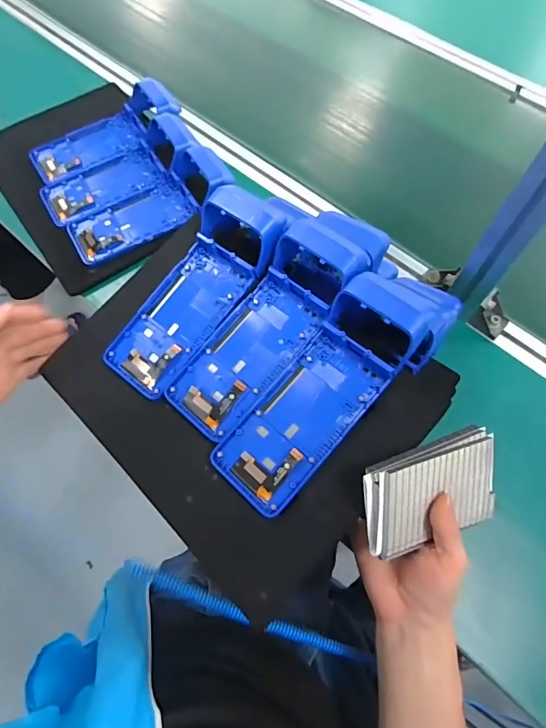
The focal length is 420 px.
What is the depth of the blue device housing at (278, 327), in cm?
41.6
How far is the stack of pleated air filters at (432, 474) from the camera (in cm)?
34.4
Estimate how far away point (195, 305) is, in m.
0.41
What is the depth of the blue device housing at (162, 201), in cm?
56.2
